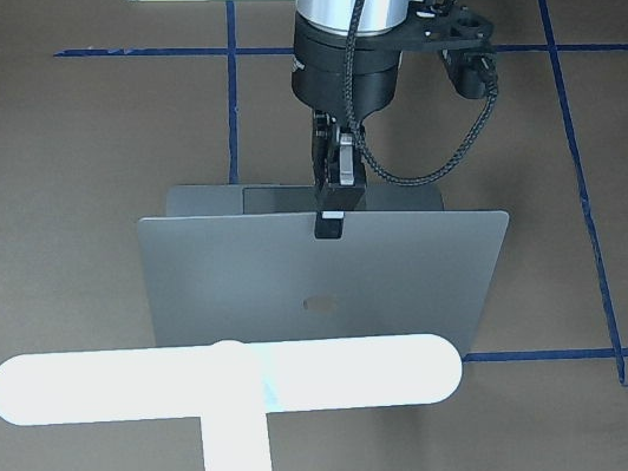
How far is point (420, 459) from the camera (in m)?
0.806
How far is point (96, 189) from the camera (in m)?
0.916
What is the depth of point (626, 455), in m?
0.816
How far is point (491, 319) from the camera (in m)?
0.867
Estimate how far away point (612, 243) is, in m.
0.917
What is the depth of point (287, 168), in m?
0.931
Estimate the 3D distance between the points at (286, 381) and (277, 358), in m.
0.015
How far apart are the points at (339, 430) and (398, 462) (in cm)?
6.5
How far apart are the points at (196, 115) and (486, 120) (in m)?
0.344
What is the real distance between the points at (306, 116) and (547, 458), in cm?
46.5
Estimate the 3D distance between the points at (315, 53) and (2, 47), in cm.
59.1
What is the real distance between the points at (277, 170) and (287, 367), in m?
0.479
